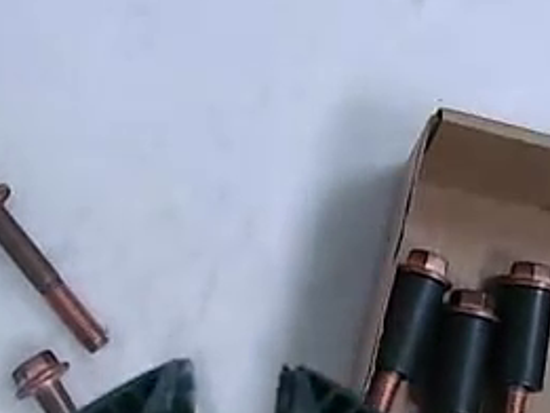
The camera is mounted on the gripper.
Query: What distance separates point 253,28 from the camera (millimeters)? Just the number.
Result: 372
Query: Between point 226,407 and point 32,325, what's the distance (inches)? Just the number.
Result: 2.9
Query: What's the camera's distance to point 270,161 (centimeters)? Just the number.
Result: 35.7
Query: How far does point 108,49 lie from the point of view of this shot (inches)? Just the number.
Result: 14.4
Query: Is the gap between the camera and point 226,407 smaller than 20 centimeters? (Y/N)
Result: N
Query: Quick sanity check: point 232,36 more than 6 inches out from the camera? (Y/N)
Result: Y
